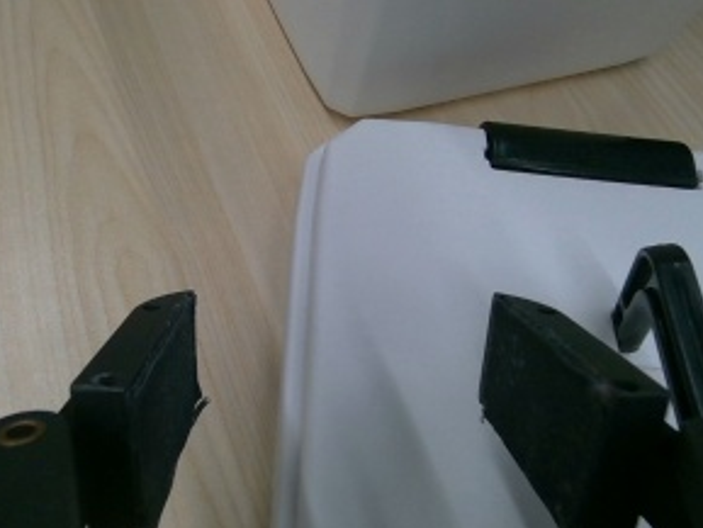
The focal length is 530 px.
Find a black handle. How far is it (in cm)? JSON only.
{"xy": [672, 315], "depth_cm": 10.1}
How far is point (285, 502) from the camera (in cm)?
12.6
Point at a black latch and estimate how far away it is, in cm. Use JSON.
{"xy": [589, 152], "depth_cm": 16.3}
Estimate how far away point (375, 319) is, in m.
0.14
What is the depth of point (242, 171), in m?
0.19
